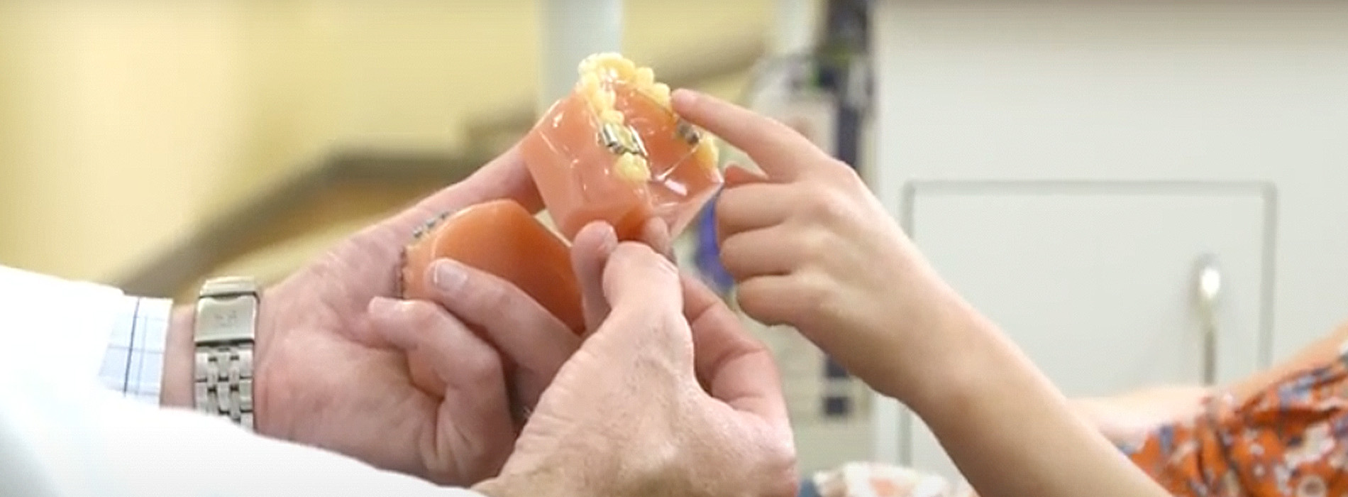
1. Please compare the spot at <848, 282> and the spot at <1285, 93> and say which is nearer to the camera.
the spot at <848, 282>
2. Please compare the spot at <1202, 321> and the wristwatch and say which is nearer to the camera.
the wristwatch
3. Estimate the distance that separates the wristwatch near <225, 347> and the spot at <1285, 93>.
26.8 in
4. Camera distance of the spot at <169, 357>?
40.0 in
